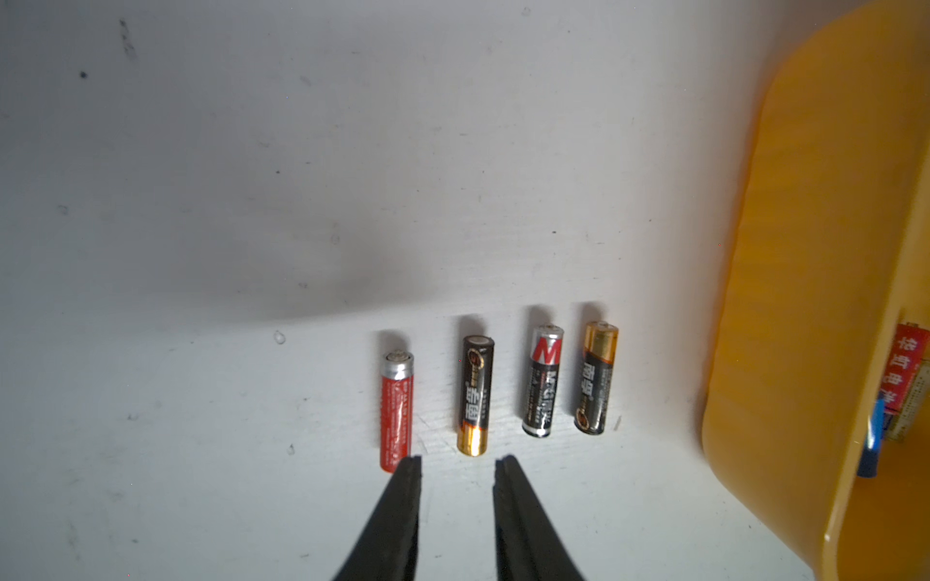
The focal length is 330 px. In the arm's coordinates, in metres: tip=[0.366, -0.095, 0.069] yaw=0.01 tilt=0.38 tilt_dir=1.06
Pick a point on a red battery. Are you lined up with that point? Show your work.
Red battery: at (396, 407)
Spot straight below the gripper: (437, 384)
Offset right in the image ≈ -0.019 m
Offset up in the image ≈ -0.003 m
Image right, in the arm's axes = (cos(yaw), sin(yaw)) = (cos(0.01), sin(0.01)) = (1.000, 0.010)
Image up, in the arm's axes = (-sin(yaw), cos(yaw)) = (-0.010, 1.000)
Move = offset right × image right + offset up × image up = -0.019 × (1.000, 0.010) + (-0.003) × (-0.010, 1.000) = (-0.019, -0.003) m
Target = tip + move = (0.366, -0.095) + (-0.019, -0.003) = (0.347, -0.098) m
Length of the move = √((-0.019)² + (-0.003)²) = 0.019 m
Lined up (within 0.02 m)? 0.019 < 0.02, so yes
